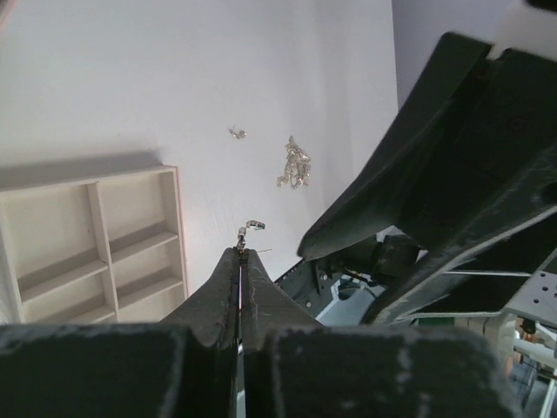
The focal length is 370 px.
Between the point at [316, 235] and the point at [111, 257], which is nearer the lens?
the point at [316, 235]
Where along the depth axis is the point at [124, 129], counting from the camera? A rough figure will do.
~36 cm
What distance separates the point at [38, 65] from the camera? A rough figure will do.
~30 cm
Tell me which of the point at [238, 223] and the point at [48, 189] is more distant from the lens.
the point at [238, 223]
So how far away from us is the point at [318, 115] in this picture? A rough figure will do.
~59 cm
